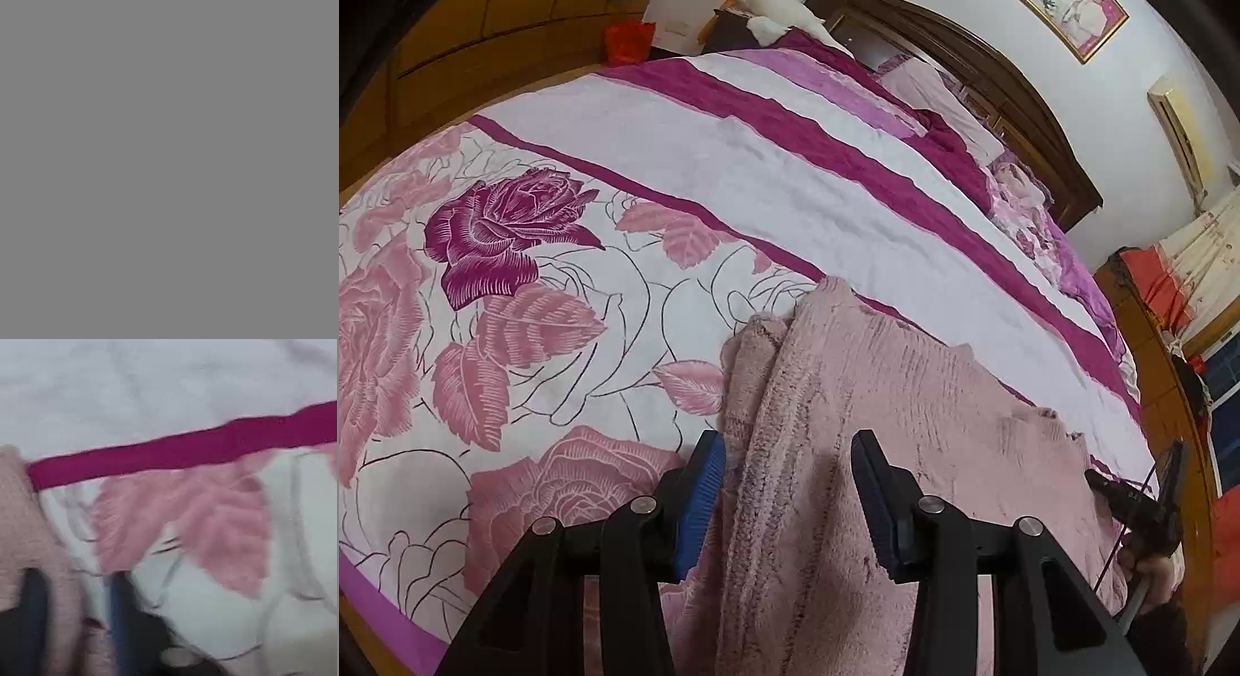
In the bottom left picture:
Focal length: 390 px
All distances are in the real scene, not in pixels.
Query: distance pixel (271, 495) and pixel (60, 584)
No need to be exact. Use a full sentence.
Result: The actual distance between pixel (271, 495) and pixel (60, 584) is close to 3 in.
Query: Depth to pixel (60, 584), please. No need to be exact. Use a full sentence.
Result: Pixel (60, 584) sits 5 in from the camera.
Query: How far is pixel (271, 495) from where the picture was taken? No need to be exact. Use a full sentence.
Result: Pixel (271, 495) sits 5 in from the camera.
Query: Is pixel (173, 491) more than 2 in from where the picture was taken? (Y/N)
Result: Y.
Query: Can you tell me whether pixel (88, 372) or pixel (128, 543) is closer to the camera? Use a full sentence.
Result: From the camera's viewpoint, the closer of pixel (88, 372) and pixel (128, 543) is pixel (128, 543).
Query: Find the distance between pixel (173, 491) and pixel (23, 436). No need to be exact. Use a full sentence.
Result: Pixel (23, 436) lies at a distance from pixel (173, 491) of about 3 in.
